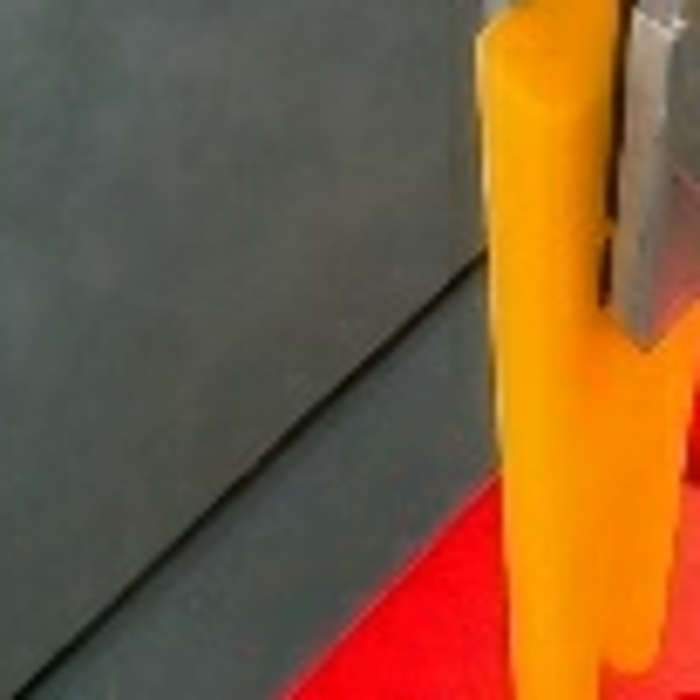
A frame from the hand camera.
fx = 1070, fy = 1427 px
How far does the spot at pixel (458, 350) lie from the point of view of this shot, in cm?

48.1 centimetres.

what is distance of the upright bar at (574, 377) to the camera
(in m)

0.152 metres.

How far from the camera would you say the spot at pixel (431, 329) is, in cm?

48.9 centimetres.

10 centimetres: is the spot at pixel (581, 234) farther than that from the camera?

Yes.

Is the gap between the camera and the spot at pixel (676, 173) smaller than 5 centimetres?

No.

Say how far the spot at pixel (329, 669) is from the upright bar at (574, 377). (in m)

0.228 metres.

